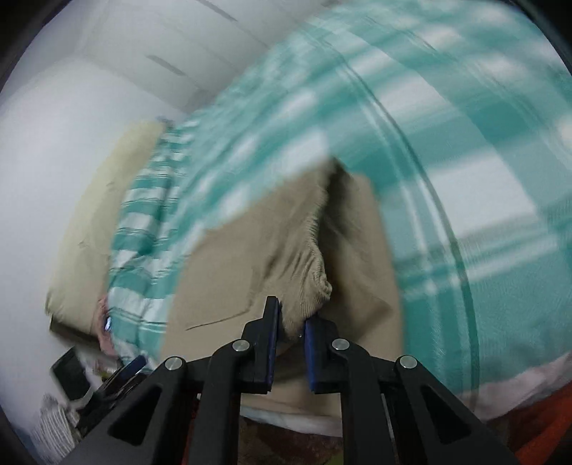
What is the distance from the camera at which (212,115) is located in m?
1.073

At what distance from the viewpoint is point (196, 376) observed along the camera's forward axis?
0.208 feet

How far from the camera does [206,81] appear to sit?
1663 millimetres

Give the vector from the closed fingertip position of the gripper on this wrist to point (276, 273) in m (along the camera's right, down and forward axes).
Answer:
(-0.011, -0.016, 0.033)

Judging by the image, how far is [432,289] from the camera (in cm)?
12.0

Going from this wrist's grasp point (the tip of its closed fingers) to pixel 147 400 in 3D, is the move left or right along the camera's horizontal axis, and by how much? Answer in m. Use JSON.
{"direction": "left", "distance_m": 0.048}

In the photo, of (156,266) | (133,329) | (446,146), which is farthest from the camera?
(156,266)

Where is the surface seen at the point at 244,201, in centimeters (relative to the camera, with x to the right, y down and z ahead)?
(-7.9, -7.7, 37.2)

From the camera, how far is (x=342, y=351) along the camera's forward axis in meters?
0.072

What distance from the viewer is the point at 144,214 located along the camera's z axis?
2.484 ft

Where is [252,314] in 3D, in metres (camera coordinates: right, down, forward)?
(-0.028, 0.052, 0.159)

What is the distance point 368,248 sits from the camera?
0.149 meters

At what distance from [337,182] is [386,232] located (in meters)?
0.060

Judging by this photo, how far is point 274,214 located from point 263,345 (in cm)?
13.6

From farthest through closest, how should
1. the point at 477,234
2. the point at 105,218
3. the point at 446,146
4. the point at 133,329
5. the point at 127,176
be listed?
the point at 127,176 > the point at 105,218 > the point at 133,329 > the point at 446,146 > the point at 477,234

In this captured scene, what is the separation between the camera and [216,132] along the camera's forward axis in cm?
78.8

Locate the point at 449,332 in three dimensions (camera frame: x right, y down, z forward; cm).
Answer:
(9.8, 5.3, 10.1)

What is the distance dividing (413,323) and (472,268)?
0.054 m

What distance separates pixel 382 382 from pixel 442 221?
0.122m

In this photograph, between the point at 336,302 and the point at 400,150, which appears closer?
the point at 336,302

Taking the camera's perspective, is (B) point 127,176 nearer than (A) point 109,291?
No

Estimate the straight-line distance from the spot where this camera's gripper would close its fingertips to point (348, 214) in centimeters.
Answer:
8.5

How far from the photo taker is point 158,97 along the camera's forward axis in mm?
1687

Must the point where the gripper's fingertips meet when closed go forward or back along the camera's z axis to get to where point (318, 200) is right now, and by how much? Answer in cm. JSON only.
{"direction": "forward", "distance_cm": 3.2}

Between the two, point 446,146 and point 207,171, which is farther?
point 207,171

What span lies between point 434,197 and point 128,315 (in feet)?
2.508

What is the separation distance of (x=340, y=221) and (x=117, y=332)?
73.0 cm
